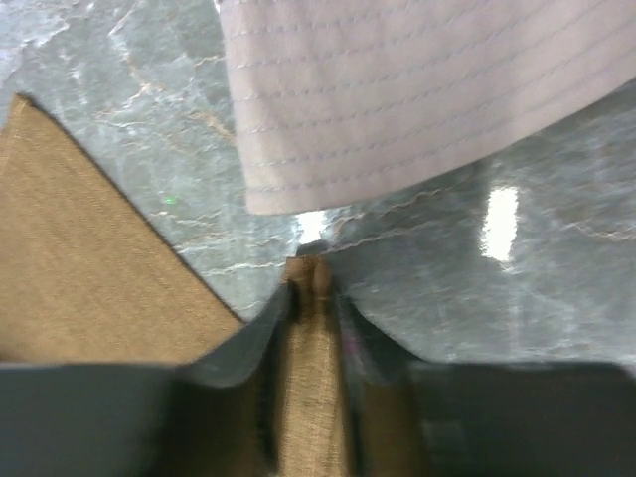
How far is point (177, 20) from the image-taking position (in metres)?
0.14

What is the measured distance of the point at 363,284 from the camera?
149mm

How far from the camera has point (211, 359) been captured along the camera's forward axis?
0.08m

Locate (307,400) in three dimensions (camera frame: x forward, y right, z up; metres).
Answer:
(0.173, -0.004, -0.072)

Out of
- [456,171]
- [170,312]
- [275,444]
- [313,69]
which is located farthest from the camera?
[170,312]

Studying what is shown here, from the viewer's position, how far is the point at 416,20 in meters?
0.10

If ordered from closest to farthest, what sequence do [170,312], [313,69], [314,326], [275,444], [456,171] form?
1. [275,444]
2. [313,69]
3. [456,171]
4. [314,326]
5. [170,312]

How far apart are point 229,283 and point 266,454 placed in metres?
0.11

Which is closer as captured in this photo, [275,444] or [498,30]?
[275,444]

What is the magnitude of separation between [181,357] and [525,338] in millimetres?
152

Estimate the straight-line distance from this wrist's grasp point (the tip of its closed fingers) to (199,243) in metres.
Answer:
0.06

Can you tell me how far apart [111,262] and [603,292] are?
0.20m

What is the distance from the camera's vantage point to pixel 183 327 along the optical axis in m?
0.18

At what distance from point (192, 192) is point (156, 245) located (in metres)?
0.03

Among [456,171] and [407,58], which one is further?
[456,171]

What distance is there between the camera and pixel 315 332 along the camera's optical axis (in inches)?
6.33

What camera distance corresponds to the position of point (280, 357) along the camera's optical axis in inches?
3.26

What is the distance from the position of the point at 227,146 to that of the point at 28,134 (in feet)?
0.35

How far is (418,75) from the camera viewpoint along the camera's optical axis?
0.10 metres

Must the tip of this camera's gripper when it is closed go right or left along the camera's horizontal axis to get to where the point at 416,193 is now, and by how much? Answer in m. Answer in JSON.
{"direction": "right", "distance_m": 0.036}

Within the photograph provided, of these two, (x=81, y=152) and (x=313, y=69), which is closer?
(x=313, y=69)

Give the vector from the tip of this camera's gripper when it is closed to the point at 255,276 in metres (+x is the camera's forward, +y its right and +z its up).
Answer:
(0.014, -0.023, 0.005)

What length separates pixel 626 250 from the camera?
0.388 feet

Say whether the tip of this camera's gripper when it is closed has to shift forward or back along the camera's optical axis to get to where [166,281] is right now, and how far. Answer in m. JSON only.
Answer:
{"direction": "forward", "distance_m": 0.030}

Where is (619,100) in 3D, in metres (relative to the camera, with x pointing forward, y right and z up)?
(0.108, 0.085, 0.039)

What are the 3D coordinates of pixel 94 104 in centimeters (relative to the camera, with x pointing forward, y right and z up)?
(16.4, -9.4, 5.7)

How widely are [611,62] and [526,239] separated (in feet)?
0.18
